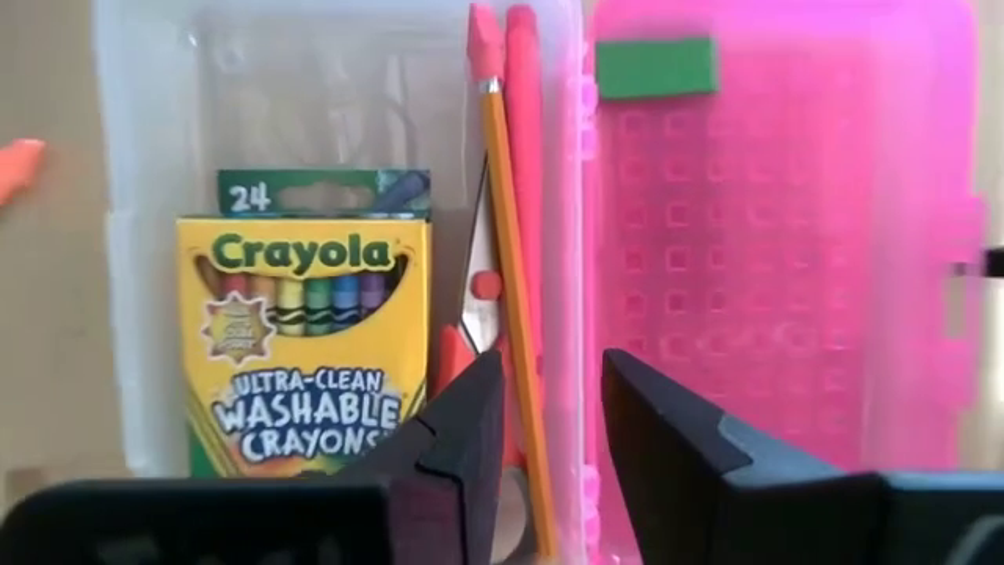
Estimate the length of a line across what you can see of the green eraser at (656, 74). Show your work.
Real size ≈ 1.9 cm
Edge pixels: (654, 42), (658, 96)
Size in pixels = sqrt((658 - 654)^2 + (96 - 42)^2) = 54 px
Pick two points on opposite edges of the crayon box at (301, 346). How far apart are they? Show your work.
Real size ≈ 7.1 cm
Edge pixels: (183, 347), (426, 345)
Size in pixels = sqrt((426 - 183)^2 + (347 - 345)^2) = 243 px
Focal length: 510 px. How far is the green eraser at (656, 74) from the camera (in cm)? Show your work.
Depth = focal length * real size / size in pixels = 510 * 1.9 / 54 = 17.9 cm
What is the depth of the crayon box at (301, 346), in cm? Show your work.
Depth = focal length * real size / size in pixels = 510 * 7.1 / 243 = 14.9 cm
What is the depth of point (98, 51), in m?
0.166
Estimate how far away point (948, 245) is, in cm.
22.2
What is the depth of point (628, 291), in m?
0.197
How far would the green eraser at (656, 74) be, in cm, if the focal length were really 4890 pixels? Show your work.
Depth = focal length * real size / size in pixels = 4890 * 1.9 / 54 = 172.1 cm
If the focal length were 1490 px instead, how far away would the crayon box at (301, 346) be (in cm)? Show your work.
Depth = focal length * real size / size in pixels = 1490 * 7.1 / 243 = 43.5 cm
